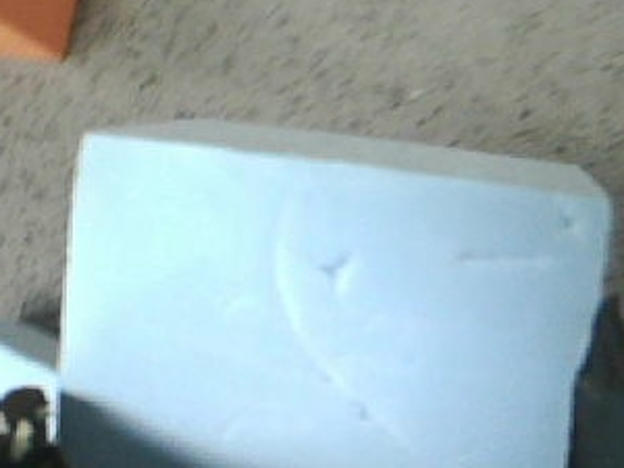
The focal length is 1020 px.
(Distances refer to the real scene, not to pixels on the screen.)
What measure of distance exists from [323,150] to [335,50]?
0.765ft

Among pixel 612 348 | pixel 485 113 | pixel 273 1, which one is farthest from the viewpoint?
pixel 273 1

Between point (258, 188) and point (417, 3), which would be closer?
point (258, 188)

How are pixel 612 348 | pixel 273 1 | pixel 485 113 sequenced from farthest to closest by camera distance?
pixel 273 1, pixel 485 113, pixel 612 348

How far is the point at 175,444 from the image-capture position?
4.68 inches

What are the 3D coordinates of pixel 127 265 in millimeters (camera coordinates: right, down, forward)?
(-21, 4, 118)

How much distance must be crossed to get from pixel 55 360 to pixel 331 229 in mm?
216

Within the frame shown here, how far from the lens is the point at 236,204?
0.378 feet

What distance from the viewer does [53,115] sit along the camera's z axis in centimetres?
37.1

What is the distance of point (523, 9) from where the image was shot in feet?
1.10

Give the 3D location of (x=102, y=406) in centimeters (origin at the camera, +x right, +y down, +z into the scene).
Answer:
(-2.4, 2.0, 11.9)

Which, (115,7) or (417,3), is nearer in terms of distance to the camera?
(417,3)

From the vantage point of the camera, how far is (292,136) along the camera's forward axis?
0.444 feet

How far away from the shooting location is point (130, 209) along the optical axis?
11.7 cm

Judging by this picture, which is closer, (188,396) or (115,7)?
(188,396)

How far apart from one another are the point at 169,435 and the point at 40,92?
27.8 cm

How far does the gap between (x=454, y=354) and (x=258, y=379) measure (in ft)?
0.07

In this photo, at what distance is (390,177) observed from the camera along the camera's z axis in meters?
0.11

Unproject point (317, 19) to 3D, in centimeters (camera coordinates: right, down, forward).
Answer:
(0.2, -7.4, 35.2)

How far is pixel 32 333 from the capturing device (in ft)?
1.11

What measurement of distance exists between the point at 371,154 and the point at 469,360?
1.06 inches

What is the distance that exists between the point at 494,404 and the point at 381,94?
238mm

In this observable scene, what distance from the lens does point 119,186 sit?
0.12 m
